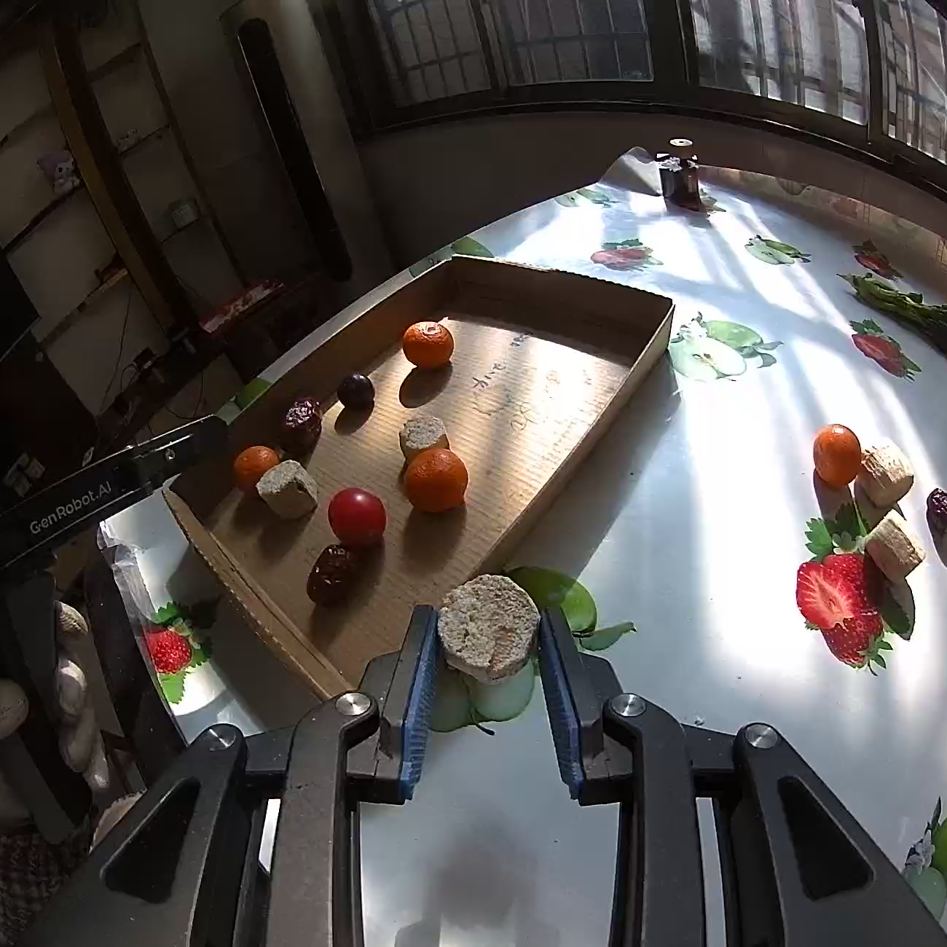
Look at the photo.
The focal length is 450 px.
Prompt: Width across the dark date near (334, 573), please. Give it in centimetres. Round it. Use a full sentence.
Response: In reality, the dark date near (334, 573) is 2 cm wide.

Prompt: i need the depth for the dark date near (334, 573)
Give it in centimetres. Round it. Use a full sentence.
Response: The camera is separated from the dark date near (334, 573) by 20 cm.

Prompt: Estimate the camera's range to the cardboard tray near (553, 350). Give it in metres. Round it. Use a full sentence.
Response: The range from the camera to the cardboard tray near (553, 350) is 0.30 m.

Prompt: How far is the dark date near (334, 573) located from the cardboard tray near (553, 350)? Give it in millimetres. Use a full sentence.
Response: The distance separating the dark date near (334, 573) and the cardboard tray near (553, 350) is roughly 206 mm.

